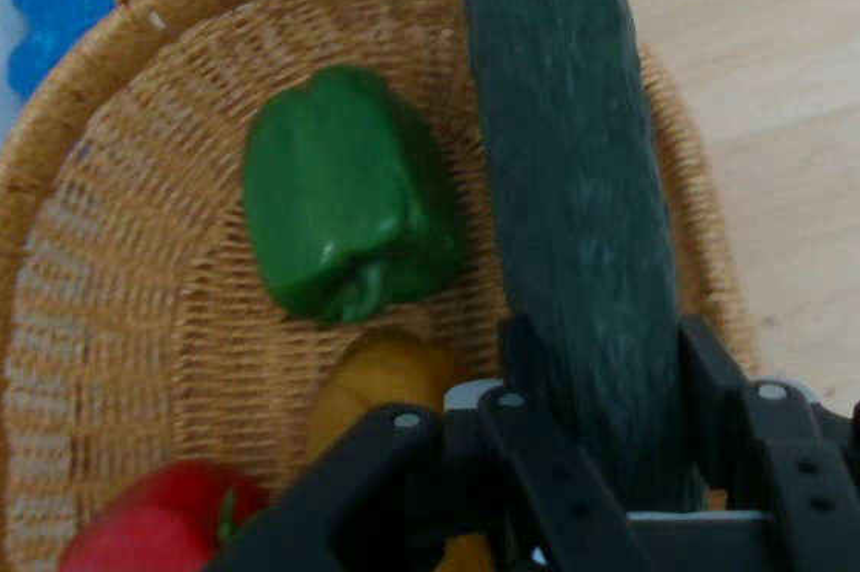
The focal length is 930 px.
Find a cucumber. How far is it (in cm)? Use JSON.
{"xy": [582, 219], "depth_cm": 17.3}
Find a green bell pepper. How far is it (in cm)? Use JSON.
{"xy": [353, 214], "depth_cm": 31.0}
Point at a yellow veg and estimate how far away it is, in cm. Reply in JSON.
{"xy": [390, 365], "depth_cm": 30.5}
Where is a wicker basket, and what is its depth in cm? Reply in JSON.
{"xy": [131, 348], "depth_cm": 36.9}
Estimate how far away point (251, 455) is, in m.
0.351
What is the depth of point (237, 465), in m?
0.351
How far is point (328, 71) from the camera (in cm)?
33.6
